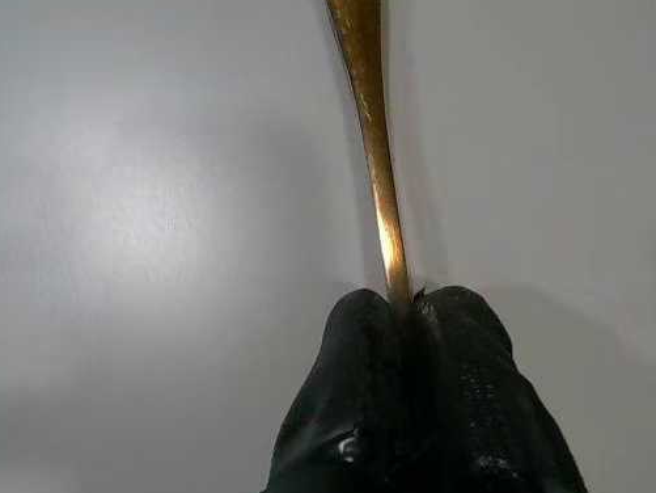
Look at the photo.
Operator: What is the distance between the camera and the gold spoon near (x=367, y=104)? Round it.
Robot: 5 in
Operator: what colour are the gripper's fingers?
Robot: black
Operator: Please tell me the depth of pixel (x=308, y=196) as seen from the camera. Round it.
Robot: 5 in
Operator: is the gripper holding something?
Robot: yes, it is
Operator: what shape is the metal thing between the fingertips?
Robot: long and thin, wider towards the top
